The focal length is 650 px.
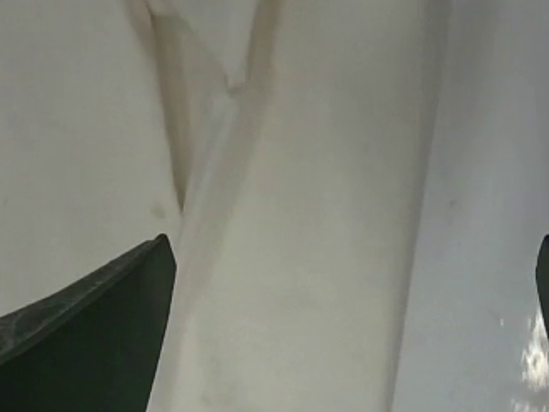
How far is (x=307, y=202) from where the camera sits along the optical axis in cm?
23.3

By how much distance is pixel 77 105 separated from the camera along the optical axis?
0.820 feet

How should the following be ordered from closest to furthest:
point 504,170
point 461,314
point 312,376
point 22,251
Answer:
point 504,170 → point 461,314 → point 312,376 → point 22,251

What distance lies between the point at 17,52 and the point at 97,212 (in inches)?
2.60

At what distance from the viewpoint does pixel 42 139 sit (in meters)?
0.26

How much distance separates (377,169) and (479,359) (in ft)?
0.26

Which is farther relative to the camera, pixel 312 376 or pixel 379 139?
pixel 312 376

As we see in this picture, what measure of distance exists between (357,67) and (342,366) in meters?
0.11

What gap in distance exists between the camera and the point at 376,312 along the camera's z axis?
0.24 meters

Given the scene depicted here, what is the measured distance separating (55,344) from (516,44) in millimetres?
158

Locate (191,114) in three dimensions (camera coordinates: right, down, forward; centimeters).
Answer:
(-2.9, -3.3, 23.6)

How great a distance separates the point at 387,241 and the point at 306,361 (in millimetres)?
60

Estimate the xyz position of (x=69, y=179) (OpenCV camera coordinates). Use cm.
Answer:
(-7.8, -1.1, 26.1)

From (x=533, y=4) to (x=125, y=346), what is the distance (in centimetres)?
15.0

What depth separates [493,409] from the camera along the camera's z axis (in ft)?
0.77

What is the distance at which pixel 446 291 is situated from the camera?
22.6 cm

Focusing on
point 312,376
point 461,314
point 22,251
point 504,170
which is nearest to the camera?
point 504,170

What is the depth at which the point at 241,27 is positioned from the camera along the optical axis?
22.0 centimetres

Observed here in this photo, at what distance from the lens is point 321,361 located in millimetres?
251

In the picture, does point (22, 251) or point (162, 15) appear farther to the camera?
point (22, 251)

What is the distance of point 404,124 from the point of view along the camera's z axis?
213 mm

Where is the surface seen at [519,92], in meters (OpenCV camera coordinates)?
(0.078, -0.036, 0.197)
